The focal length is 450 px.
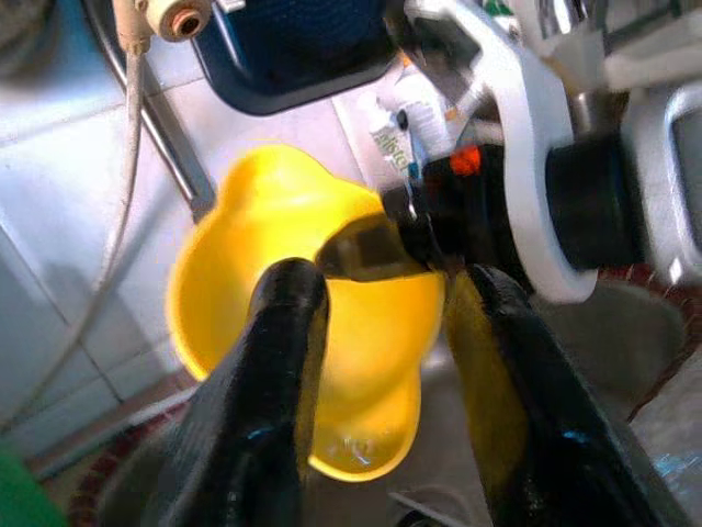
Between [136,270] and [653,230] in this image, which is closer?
[653,230]

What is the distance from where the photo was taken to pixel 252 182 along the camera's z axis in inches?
8.38

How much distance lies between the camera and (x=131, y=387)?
1.524 feet

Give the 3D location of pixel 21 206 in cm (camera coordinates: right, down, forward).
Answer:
(-31.1, -5.3, 40.9)

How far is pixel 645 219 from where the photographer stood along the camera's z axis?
0.371 feet

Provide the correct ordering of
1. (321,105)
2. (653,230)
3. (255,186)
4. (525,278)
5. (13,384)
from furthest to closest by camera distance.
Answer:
1. (321,105)
2. (13,384)
3. (255,186)
4. (525,278)
5. (653,230)

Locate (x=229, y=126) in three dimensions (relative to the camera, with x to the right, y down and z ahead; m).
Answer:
(-0.142, -0.156, 0.502)

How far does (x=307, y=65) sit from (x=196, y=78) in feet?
0.41

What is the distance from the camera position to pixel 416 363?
18.4 centimetres

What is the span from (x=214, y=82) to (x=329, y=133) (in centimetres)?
15.4

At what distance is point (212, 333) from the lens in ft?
0.59

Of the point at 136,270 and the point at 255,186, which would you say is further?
the point at 136,270

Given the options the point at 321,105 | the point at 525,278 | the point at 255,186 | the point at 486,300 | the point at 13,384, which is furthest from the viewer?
the point at 321,105

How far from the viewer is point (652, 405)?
189 mm

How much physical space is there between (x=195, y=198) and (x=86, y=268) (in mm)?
129

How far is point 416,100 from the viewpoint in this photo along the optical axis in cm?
57.1

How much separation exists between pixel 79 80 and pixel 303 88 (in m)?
0.23

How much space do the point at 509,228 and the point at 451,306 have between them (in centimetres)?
4.2

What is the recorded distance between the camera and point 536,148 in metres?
0.13

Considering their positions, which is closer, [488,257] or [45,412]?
[488,257]

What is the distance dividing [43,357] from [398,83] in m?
0.51

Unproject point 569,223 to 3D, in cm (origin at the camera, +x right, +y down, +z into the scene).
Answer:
(6.2, -1.1, 12.5)

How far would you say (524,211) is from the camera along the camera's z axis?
12.6cm
